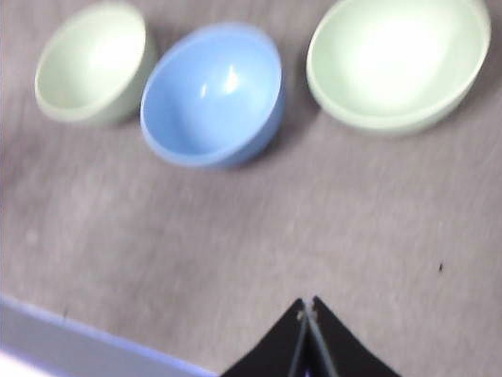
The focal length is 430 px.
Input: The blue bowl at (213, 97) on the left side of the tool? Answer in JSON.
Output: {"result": true}
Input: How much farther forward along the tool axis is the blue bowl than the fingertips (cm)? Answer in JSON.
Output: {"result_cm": 33.2}
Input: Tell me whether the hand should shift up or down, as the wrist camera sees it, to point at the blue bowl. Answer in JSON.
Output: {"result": "up"}
